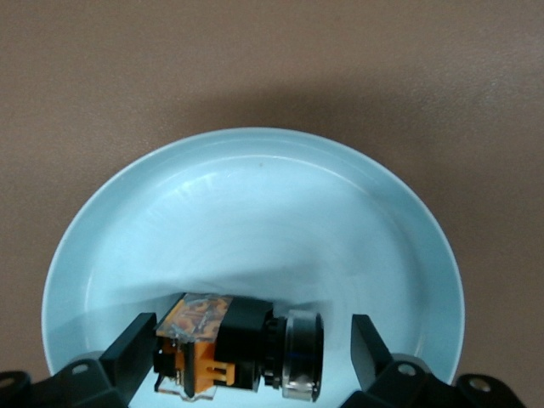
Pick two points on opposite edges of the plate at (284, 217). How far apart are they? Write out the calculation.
True size ≈ 16.8 cm
Edge pixels: (63, 237), (461, 288)
Size in the image = √((461 − 63)² + (288 − 237)²) = 401 px
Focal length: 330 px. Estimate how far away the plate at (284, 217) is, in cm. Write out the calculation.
Depth = focal length × true size / size in the image = 330 × 16.8 / 401 = 13.8 cm
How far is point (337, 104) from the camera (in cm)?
14.4
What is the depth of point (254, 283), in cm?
15.5
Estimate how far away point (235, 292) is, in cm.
15.6
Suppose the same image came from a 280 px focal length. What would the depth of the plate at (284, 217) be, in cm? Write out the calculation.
Depth = focal length × true size / size in the image = 280 × 16.8 / 401 = 11.7 cm
